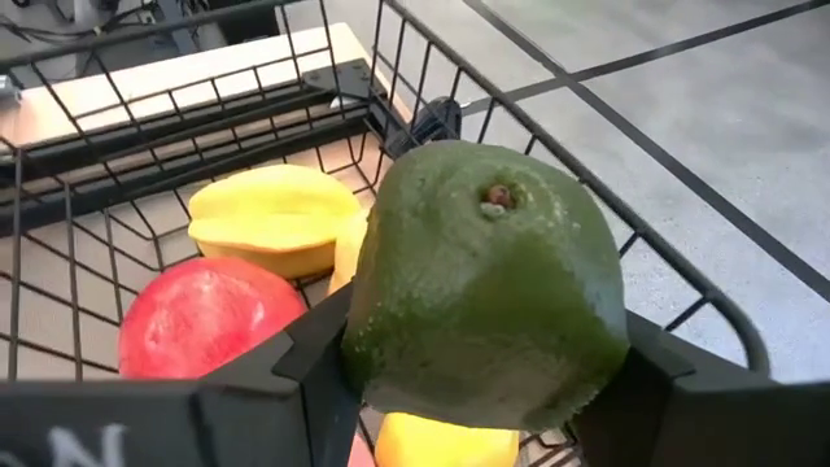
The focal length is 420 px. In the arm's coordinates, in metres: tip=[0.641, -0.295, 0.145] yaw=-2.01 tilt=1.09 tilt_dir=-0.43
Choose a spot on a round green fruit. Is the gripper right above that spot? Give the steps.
Round green fruit: pixel (483, 286)
Where the gripper would land: (455, 305)
Offset right in the image ≈ 0.001 m
Offset up in the image ≈ -0.022 m, after correcting for the viewing angle (in raw pixels, the point is above the landing spot)
Image right, in the arm's axes = (cos(yaw), sin(yaw)) = (cos(-2.01), sin(-2.01)) = (-0.425, -0.905)
Image up, in the arm's axes = (-sin(yaw), cos(yaw)) = (0.905, -0.425)
Move = offset right × image right + offset up × image up = 0.001 × (-0.425, -0.905) + (-0.022) × (0.905, -0.425) = (-0.020, 0.008) m
Goal = tip + move = (0.641, -0.295) + (-0.020, 0.008) = (0.621, -0.287) m
Distance to move = √((-0.020)² + 0.008²) = 0.022 m
Lined up (within 0.02 m)? 0.022 ≥ 0.02, so no
